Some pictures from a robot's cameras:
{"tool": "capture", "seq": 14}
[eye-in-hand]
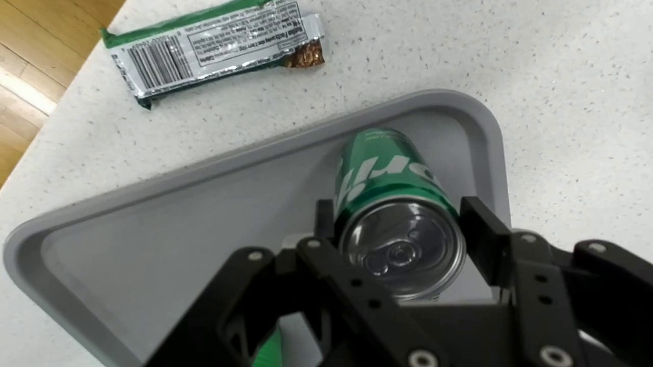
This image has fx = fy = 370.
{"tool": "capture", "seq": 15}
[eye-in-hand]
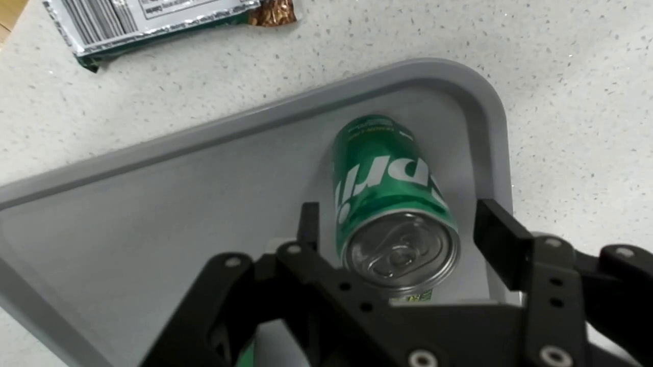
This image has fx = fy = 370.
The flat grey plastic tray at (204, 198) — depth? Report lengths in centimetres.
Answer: 27.6 centimetres
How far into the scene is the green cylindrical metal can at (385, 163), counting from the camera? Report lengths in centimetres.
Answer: 18.1 centimetres
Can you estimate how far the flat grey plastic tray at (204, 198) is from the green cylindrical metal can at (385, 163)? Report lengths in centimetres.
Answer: 15.4 centimetres
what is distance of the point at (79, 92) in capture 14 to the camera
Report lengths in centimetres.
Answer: 25.6 centimetres
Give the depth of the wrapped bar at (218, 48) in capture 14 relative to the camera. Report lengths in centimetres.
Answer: 22.4 centimetres
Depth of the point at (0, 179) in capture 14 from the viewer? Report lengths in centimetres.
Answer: 123.2 centimetres
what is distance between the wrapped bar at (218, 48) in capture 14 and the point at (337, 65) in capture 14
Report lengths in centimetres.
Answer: 7.8 centimetres
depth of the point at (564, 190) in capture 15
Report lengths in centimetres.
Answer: 27.9 centimetres
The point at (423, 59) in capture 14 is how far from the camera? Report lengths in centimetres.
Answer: 25.7 centimetres
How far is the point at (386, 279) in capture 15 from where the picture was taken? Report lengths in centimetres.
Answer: 17.1 centimetres
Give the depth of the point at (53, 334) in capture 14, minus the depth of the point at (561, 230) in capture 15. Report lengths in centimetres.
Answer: 7.8 centimetres
